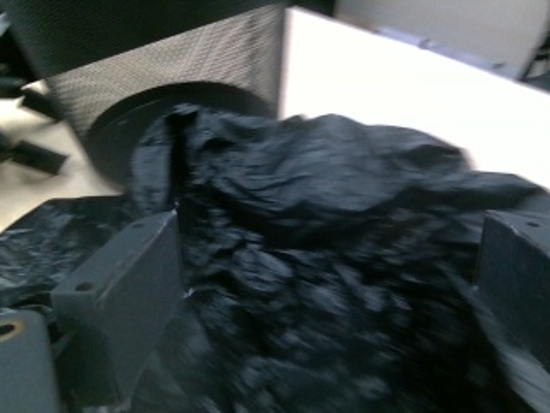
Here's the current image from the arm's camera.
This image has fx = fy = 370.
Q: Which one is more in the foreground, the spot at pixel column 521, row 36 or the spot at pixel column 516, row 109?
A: The spot at pixel column 516, row 109 is nearer.
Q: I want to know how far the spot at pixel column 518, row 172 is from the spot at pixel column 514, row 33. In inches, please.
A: They're about 51.7 inches apart.
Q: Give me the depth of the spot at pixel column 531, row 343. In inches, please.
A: It's about 3.0 inches away.
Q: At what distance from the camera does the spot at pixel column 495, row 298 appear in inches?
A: Maybe 3.4 inches.
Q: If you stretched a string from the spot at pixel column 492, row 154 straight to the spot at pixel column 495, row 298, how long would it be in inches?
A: Estimated: 13.1 inches.
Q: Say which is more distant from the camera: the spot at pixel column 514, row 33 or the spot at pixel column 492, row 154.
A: My answer is the spot at pixel column 514, row 33.
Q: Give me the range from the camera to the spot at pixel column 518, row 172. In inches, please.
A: Approximately 13.6 inches.
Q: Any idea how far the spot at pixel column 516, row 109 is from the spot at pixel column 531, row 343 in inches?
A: The distance is about 17.4 inches.
